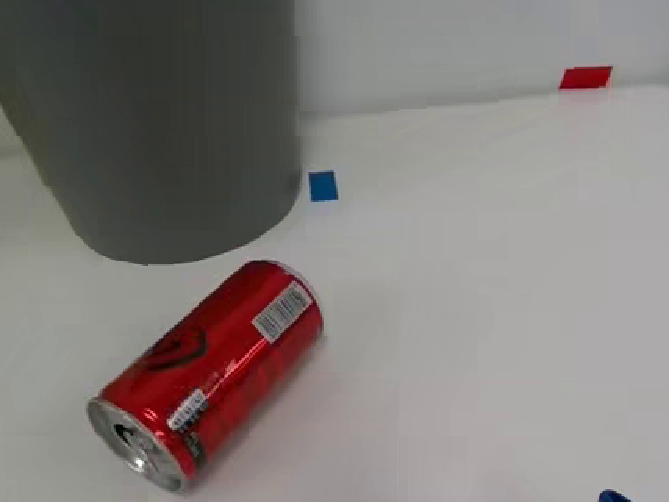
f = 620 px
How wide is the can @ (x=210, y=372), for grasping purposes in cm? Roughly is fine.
5 cm
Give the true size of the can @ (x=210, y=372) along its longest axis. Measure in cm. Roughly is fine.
11 cm
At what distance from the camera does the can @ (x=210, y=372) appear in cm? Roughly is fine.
25 cm
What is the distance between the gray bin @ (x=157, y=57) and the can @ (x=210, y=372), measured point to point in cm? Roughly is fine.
15 cm
